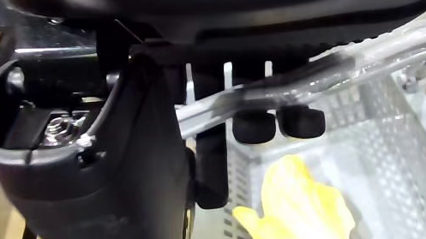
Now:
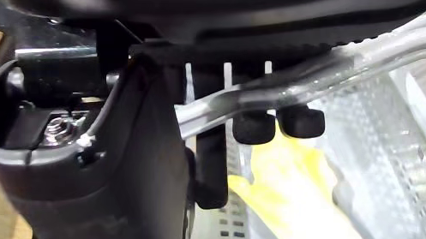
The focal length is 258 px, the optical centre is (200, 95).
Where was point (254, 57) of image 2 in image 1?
on the gripper
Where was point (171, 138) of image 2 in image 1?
on the gripper
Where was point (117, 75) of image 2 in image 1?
on the gripper
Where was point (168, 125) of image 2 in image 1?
on the gripper
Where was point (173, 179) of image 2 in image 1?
on the gripper
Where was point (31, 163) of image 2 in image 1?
on the gripper
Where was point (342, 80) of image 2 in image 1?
moved
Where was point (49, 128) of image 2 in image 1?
on the gripper
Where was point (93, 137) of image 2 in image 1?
on the gripper
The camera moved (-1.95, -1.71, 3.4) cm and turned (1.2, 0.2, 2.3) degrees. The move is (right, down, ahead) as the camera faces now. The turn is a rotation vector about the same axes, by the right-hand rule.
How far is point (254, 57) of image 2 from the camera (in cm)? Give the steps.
Same point in image 1: it moves with the camera, so can't triangulate
Depth by eye ≈ 8.2 cm
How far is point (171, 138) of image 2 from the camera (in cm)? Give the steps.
Same point in image 1: it moves with the camera, so can't triangulate
Depth by eye ≈ 7.9 cm
